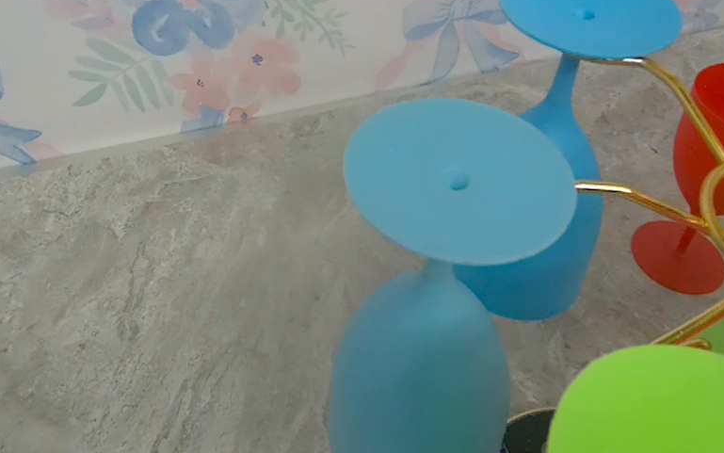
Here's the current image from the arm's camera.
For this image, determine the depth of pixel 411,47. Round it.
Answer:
about 72 cm
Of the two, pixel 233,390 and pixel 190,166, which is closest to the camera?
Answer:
pixel 233,390
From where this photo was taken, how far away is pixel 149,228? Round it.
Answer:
about 58 cm
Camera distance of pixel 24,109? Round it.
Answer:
about 61 cm
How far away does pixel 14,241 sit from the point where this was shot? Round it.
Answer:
about 57 cm
